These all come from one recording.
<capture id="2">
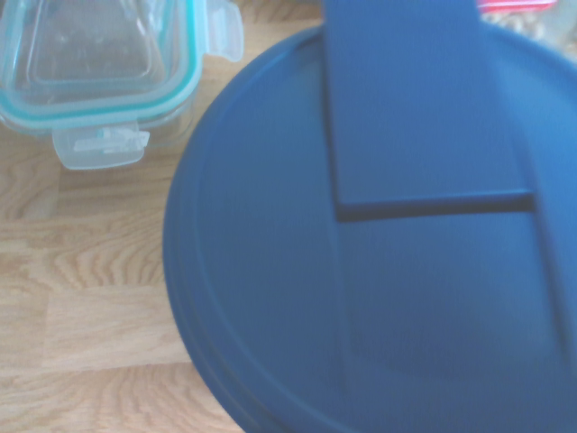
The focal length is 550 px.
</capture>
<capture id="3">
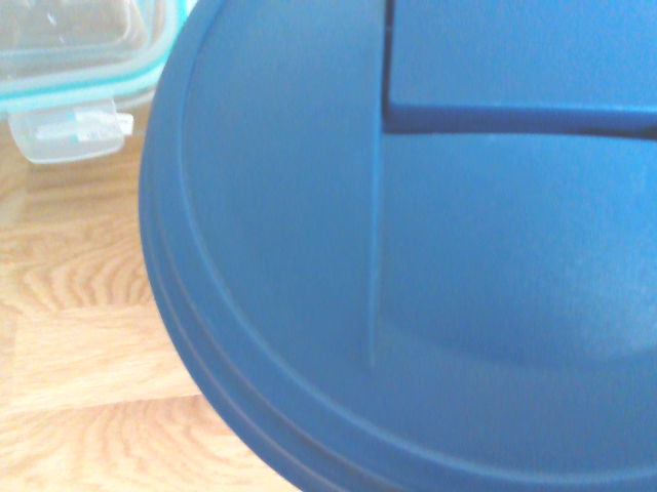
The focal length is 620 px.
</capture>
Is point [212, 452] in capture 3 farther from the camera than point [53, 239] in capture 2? No.
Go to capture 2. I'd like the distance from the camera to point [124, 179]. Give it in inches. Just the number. 14.7
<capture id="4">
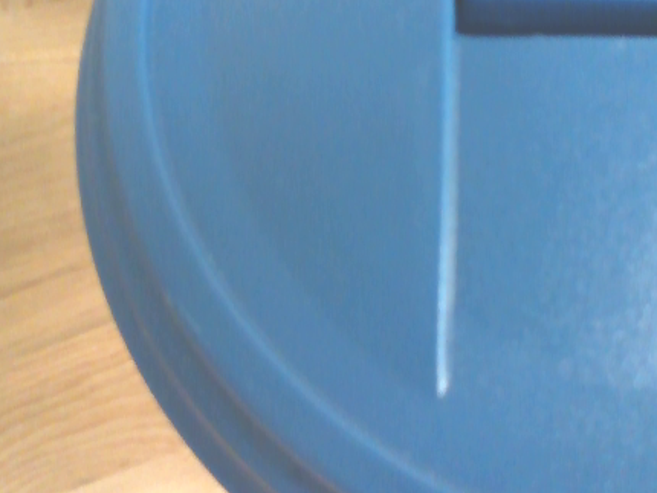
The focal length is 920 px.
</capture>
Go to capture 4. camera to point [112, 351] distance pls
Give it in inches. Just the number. 12.4
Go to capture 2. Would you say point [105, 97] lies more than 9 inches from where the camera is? Yes.
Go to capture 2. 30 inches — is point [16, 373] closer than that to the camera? Yes.
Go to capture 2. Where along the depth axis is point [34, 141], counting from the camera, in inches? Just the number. 15.2
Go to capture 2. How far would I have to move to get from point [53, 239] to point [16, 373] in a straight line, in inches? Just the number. 3.3
